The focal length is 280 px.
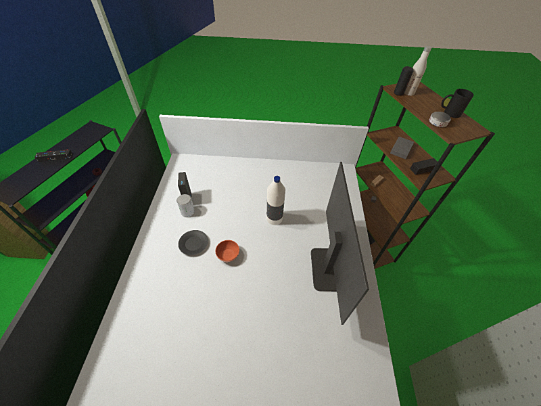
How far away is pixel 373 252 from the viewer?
2.305 metres

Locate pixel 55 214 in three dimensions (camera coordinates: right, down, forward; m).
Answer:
(-1.392, 0.076, 1.840)

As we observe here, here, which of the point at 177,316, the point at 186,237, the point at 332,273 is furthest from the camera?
the point at 186,237

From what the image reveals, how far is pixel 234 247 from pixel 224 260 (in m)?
0.097

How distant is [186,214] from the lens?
1.505m

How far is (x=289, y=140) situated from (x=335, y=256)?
808 mm

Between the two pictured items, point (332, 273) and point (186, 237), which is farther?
point (186, 237)

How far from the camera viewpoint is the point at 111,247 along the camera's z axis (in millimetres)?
1369

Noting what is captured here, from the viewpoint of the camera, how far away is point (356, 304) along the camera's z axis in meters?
0.941

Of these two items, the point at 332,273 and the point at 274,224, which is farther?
the point at 274,224

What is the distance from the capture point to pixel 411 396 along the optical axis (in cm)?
170.1

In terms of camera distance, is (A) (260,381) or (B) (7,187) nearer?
(A) (260,381)

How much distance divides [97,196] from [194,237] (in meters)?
0.467

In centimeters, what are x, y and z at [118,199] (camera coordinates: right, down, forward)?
(-75.1, -1.8, 140.2)

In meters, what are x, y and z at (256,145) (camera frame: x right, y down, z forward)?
(-0.086, -0.354, 1.765)

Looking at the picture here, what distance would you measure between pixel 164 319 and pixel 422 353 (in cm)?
165.3

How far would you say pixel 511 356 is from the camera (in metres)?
1.053

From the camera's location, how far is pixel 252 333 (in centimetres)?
116.7

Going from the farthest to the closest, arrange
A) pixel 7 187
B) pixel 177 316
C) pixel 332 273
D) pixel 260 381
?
pixel 7 187
pixel 332 273
pixel 177 316
pixel 260 381

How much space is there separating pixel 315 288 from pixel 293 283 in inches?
4.06

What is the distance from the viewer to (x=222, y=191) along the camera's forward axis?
1656 millimetres

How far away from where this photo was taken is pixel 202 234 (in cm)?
144.7

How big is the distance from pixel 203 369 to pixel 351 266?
68.0 centimetres
